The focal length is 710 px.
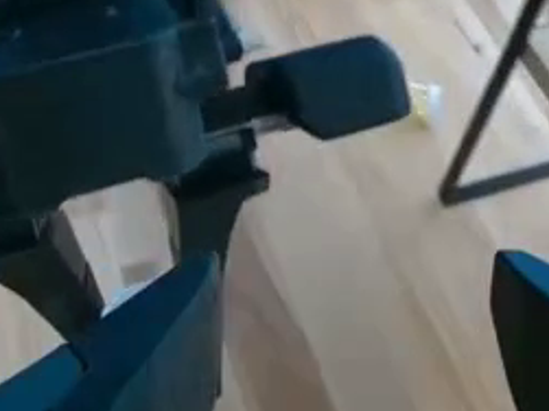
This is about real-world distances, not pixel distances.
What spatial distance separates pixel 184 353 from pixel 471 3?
1.771ft

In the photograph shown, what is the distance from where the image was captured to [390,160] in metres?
0.468

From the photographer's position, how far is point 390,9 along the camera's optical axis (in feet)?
1.799

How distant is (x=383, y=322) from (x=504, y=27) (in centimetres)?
28.0

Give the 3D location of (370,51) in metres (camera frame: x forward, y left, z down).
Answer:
(0.212, -0.029, -0.047)

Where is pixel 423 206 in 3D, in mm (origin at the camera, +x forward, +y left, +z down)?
(451, -96, 0)

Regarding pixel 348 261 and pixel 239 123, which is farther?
pixel 348 261

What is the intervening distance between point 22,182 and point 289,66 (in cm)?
9.1

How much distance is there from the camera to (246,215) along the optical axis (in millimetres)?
436

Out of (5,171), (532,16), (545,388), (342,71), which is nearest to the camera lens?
(545,388)

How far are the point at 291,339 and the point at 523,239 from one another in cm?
16.4

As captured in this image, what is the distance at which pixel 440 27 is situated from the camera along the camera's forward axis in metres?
0.543

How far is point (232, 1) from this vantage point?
53.8cm

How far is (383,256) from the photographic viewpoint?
429 mm

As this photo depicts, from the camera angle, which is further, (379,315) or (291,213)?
(291,213)

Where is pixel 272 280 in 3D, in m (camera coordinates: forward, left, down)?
(0.414, 0.001, 0.043)

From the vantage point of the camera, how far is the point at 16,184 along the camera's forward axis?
0.487 ft

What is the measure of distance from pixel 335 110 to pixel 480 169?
0.935 feet

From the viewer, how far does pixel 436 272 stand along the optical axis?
42.7cm

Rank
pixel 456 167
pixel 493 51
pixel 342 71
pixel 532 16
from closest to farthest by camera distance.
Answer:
pixel 342 71 → pixel 532 16 → pixel 456 167 → pixel 493 51

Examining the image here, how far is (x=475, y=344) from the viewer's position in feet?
1.325

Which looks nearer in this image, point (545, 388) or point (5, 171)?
point (545, 388)

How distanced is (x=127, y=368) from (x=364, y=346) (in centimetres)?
34.0
